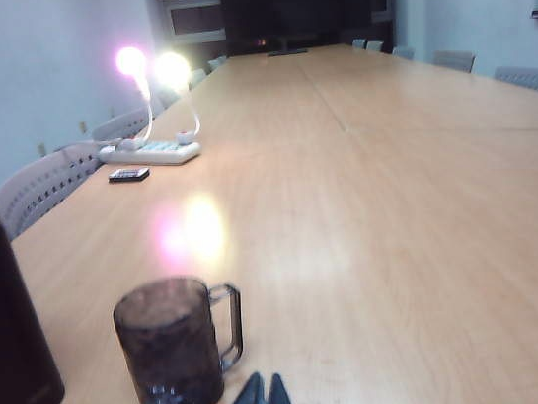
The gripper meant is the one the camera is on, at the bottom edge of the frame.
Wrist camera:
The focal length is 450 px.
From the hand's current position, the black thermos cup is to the left.
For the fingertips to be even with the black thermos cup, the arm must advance 204 mm.
